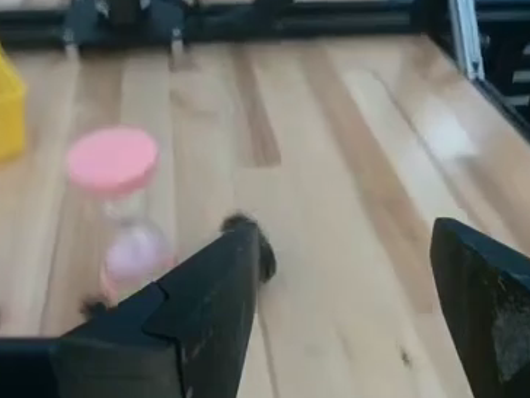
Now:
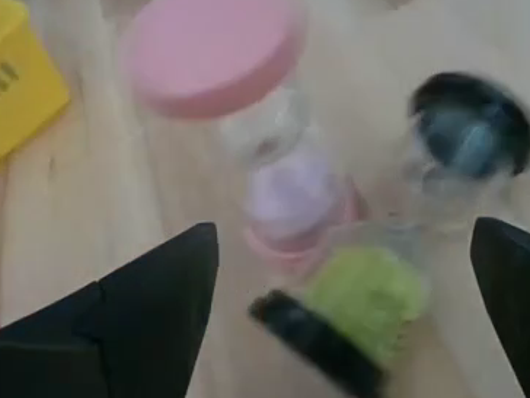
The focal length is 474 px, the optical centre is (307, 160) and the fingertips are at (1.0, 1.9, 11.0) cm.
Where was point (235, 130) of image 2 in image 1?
[111, 209]
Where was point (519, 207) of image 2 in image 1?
[260, 303]
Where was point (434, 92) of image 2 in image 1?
[234, 223]
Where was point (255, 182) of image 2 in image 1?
[117, 241]
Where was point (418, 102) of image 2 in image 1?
[226, 225]
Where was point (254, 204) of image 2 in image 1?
[111, 253]
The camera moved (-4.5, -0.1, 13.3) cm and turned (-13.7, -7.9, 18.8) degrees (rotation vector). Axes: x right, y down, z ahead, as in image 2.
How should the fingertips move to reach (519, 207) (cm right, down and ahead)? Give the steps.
Same point in image 1: (260, 303)
Lens distortion: small
Corrected for the turn = (260, 303) rotated by (13.7, 7.9, -18.8) degrees = (354, 184)
Shift in x = 354 - 519 = -165 px
Pixels from centre = 354 - 307 = 47 px
Depth = (focal length * move right - pixels from centre * move ahead) / shift = (474 * (-4.5) - 47 * 13.3) / (-165) = (-2133 - 625.1) / (-165) = -2758.1 / (-165) = 16.7 cm
Right of the camera = (x - centre x) * depth / focal length = (519 - 307) * 16.7 / 474 = 7.5 cm
Down from the camera = (y - centre y) * depth / focal length = (207 - 160) * 16.7 / 474 = 1.7 cm
From the fingertips = (right, down, depth) - fingertips = (7.5, 1.7, 16.7) - (1.0, 1.9, 11.0) = (6.5, -0.2, 5.7) cm
Between the fingers? no
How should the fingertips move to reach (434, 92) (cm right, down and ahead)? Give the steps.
Same point in image 1: (234, 223)
Lens distortion: small
Corrected for the turn = (234, 223) rotated by (13.7, 7.9, -18.8) degrees = (305, 120)
Shift in x = 305 - 434 = -129 px
Pixels from centre = 305 - 307 = -2 px
Depth = (focal length * move right - pixels from centre * move ahead) / shift = (474 * (-4.5) - (-2) * 13.3) / (-129) = (-2133 - (-26.6)) / (-129) = -2106.4 / (-129) = 16.3 cm
Right of the camera = (x - centre x) * depth / focal length = (434 - 307) * 16.3 / 474 = 4.4 cm
Down from the camera = (y - centre y) * depth / focal length = (92 - 160) * 16.3 / 474 = -2.3 cm
From the fingertips = (right, down, depth) - fingertips = (4.4, -2.3, 16.3) - (1.0, 1.9, 11.0) = (3.4, -4.2, 5.3) cm
Between the fingers? no
